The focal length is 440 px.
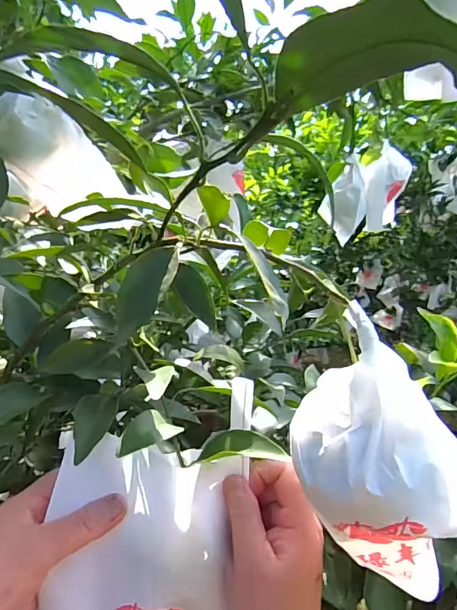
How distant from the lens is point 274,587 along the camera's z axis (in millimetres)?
263

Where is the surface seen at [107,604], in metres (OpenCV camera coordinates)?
(-0.076, 0.189, 0.279)

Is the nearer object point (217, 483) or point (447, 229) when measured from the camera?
point (217, 483)

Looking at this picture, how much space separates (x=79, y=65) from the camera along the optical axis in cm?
42.5

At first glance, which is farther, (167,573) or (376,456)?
(167,573)

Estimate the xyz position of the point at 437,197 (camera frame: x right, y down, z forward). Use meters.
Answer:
(0.810, -0.417, 1.707)

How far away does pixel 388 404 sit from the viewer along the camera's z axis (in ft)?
0.673

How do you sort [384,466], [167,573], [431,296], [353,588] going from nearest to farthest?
[384,466] → [167,573] → [353,588] → [431,296]

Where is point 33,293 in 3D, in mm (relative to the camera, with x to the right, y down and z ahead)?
(-126, -8, 287)

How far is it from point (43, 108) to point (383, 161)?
654 millimetres

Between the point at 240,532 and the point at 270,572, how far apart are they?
0.029 metres

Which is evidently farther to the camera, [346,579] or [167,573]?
[346,579]

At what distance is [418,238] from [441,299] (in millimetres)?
736

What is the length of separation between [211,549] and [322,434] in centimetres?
12.5

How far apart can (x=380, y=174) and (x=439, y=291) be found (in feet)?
5.627

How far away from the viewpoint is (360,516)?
7.97 inches

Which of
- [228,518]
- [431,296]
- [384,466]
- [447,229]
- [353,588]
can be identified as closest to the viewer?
[384,466]

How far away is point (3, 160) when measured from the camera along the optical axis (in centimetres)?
36.7

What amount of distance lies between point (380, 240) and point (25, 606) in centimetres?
175.7

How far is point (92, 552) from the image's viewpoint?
0.282 m

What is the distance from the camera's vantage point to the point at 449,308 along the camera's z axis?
2.265m

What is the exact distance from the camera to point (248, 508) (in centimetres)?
28.7

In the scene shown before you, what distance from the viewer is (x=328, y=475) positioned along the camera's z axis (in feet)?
0.671
